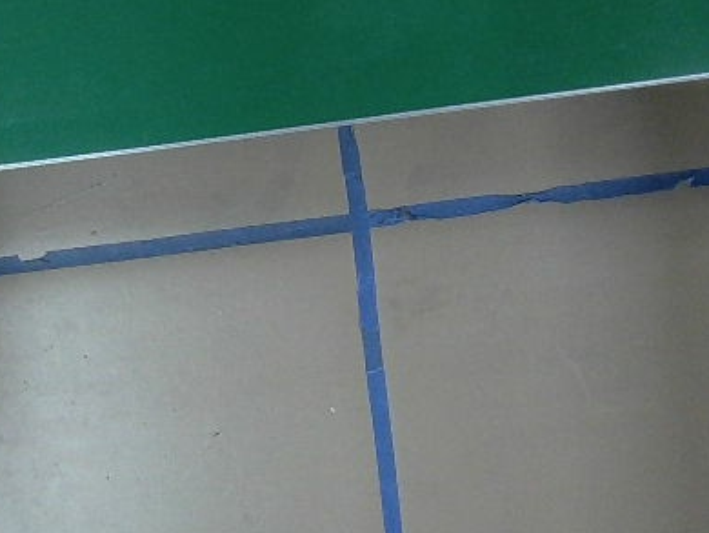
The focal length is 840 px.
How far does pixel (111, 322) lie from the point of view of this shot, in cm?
46.1

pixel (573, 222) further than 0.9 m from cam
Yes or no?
no

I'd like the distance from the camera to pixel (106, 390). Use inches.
18.3

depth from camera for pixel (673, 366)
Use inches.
19.3

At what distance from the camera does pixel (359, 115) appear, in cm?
39.0

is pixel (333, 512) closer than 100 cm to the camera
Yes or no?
yes

